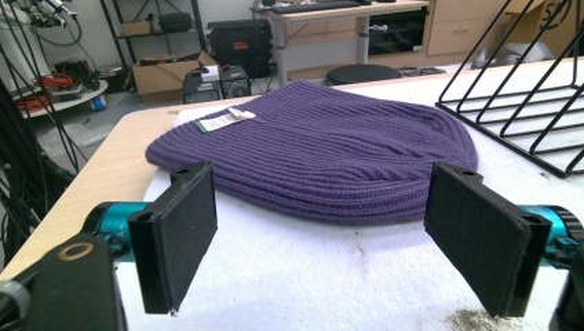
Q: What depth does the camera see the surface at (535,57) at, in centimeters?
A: I'd estimate 194.8 centimeters.
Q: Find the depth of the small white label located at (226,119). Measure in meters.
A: Around 0.310 meters.
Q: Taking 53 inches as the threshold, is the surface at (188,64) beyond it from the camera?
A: Yes
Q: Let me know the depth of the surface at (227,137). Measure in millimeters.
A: I'd say 281 millimeters.
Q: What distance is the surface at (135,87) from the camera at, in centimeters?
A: It's roughly 266.8 centimeters from the lens.
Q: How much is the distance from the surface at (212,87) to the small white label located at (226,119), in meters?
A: That's roughly 1.245 meters.
